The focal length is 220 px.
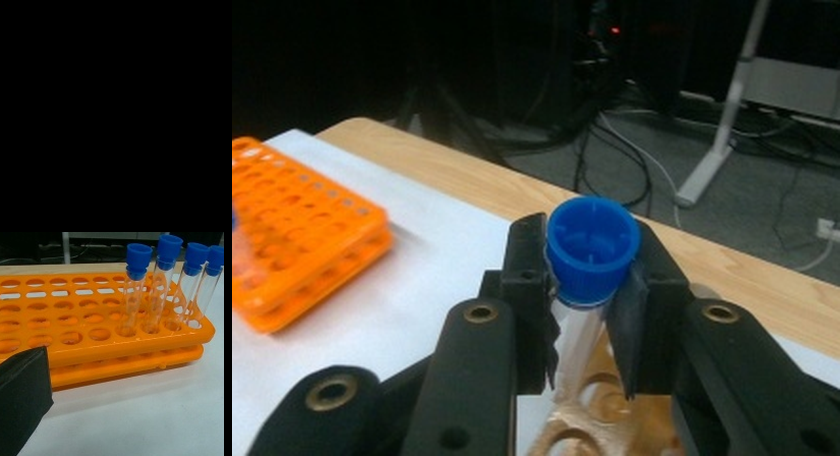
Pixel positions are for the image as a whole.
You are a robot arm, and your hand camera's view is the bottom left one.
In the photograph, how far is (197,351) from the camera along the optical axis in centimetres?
21.3

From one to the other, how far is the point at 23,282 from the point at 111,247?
6.719 ft

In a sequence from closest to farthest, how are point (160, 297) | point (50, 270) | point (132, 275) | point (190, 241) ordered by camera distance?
point (132, 275)
point (160, 297)
point (50, 270)
point (190, 241)

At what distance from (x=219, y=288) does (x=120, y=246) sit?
195.4 centimetres

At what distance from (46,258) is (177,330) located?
73.29 inches

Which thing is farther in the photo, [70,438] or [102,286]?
[102,286]

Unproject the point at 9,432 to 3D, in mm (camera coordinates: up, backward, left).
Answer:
(-26, -68, 30)

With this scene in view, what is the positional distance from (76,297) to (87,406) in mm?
104

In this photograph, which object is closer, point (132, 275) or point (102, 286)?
point (132, 275)

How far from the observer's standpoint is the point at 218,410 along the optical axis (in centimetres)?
19.0

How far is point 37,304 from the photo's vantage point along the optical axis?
0.209 m

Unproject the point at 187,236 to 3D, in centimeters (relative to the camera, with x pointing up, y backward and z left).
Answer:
(109.9, -219.2, -77.6)

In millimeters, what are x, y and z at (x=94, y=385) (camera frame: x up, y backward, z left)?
(-38, -204, 16)

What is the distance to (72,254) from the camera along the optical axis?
188.0 centimetres

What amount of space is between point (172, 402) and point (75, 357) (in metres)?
0.095

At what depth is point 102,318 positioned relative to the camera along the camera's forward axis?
20.3cm

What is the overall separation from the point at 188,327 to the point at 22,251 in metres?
1.617

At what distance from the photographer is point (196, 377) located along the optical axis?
217 millimetres

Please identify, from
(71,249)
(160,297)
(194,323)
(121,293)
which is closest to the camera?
(160,297)

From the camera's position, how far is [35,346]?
0.564 ft

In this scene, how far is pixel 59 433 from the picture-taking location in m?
0.170

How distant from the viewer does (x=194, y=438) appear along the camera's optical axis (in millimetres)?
170

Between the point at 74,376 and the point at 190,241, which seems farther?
the point at 190,241
